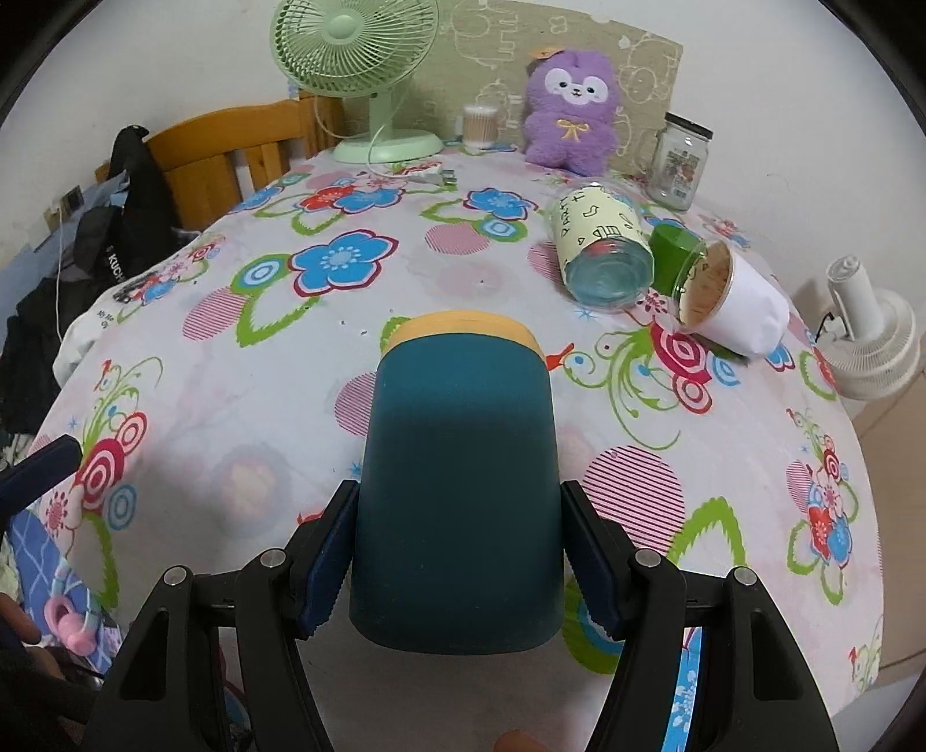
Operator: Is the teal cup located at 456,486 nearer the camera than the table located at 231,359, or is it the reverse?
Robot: the teal cup
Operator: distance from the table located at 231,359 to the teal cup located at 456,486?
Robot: 18cm
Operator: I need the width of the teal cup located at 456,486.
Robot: 6cm
